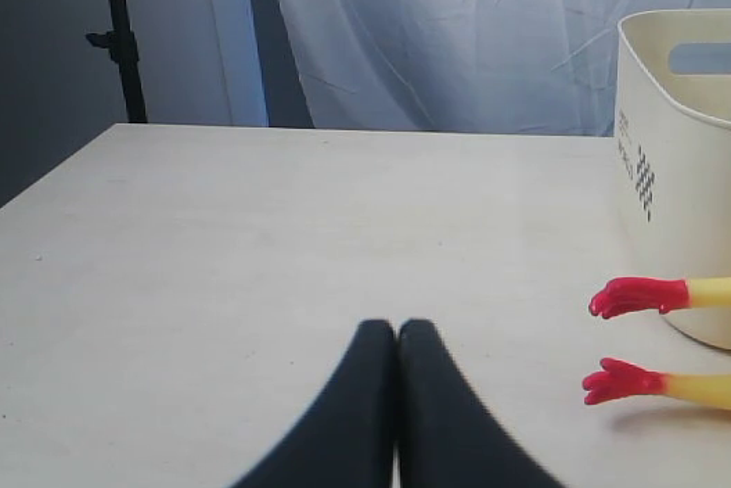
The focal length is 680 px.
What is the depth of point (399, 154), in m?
0.654
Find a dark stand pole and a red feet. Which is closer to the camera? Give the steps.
Dark stand pole: at (118, 42), depth ~ 80.5 cm
Red feet: at (622, 379), depth ~ 34.4 cm
Comparison: 34.4 < 80.5
Closer to the camera: red feet
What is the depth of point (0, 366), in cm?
41.4
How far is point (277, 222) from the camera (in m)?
0.550
